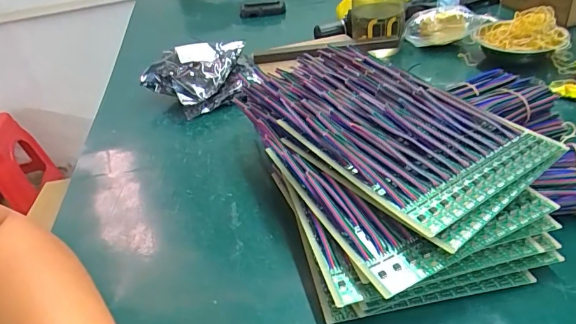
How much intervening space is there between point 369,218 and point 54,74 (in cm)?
145.8

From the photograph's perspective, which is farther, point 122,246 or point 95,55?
point 95,55

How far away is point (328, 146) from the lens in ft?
1.147

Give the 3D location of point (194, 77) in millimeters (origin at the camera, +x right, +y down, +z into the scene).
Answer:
(-133, -120, 572)

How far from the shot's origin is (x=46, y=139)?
150.1cm

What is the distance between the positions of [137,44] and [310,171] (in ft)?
4.342

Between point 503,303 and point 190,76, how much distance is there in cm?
46.4

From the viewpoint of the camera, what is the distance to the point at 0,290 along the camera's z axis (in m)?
0.246

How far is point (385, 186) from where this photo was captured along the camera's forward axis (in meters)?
0.311

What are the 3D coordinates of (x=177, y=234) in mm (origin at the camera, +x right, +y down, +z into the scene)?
(-106, 70, 386)

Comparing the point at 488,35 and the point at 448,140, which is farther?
the point at 488,35

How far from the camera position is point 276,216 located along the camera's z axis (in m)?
0.396

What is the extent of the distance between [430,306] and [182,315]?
188mm

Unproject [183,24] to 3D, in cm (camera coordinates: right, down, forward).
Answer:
(-31.9, -41.9, 121.9)

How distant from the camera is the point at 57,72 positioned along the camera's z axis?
141.4 cm

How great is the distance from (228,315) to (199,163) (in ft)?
0.692

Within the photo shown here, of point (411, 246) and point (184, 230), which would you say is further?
point (184, 230)

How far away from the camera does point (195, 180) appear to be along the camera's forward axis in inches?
17.60

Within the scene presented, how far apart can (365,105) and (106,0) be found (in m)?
1.189

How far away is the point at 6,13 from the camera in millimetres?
1323

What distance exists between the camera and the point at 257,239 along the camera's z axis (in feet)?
1.219

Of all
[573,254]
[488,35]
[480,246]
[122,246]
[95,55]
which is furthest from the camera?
[95,55]

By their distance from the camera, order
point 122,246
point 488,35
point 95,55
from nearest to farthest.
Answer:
1. point 122,246
2. point 488,35
3. point 95,55
